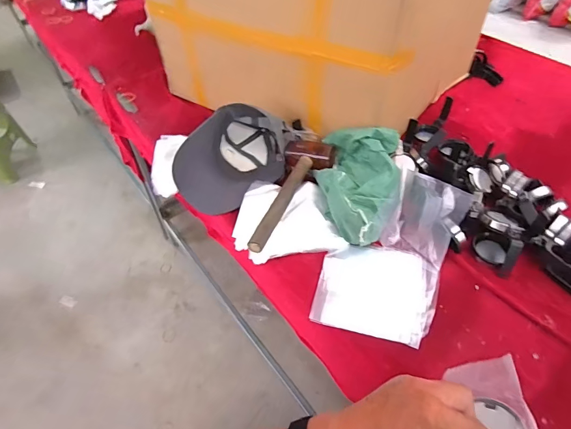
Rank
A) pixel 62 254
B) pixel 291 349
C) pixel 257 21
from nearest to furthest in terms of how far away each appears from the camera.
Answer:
pixel 257 21 → pixel 291 349 → pixel 62 254

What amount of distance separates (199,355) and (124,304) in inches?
13.46

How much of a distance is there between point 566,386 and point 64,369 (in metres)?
1.387

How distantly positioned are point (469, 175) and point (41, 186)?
6.545ft

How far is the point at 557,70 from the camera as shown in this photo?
113.5 cm

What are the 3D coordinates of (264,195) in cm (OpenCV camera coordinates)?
(-3.9, -3.6, 70.7)

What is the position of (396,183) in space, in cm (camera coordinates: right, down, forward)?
(20.1, -5.5, 64.4)

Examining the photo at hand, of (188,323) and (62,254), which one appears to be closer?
(188,323)

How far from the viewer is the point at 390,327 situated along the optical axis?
55.0 cm

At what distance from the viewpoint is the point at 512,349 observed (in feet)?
1.724

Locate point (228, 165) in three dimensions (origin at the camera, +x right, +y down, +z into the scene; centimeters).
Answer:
(-11.6, -10.0, 76.0)

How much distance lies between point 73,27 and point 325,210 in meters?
1.410

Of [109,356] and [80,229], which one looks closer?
[109,356]

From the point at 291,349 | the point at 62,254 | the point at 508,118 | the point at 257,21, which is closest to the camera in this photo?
the point at 257,21

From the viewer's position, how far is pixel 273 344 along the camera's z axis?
48.69 inches

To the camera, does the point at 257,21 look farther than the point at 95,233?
No

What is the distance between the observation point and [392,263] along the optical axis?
630 mm

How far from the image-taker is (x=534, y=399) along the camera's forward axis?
481mm

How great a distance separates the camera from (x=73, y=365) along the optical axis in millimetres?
1264

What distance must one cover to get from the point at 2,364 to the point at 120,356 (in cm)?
37.4

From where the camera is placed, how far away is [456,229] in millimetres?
603

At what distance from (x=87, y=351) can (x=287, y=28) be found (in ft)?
3.941

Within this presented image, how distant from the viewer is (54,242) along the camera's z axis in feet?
5.645
